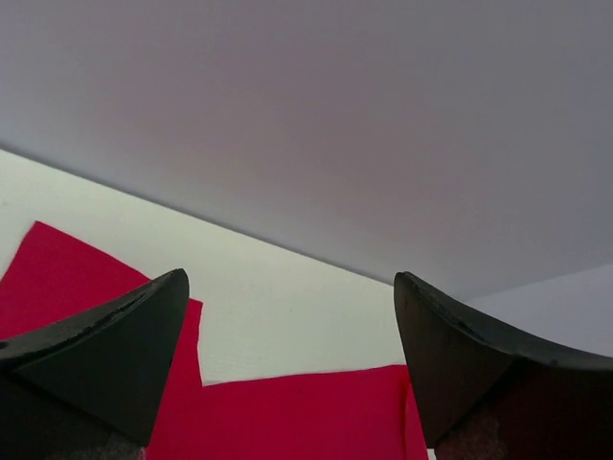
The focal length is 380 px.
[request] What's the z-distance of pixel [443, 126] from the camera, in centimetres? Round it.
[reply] 34
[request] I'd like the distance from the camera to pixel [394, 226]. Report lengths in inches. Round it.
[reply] 20
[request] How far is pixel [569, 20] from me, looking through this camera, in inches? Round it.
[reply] 10
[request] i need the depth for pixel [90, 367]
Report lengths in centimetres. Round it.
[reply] 8
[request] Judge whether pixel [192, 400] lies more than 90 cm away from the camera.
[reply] no
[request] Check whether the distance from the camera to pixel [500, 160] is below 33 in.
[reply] yes
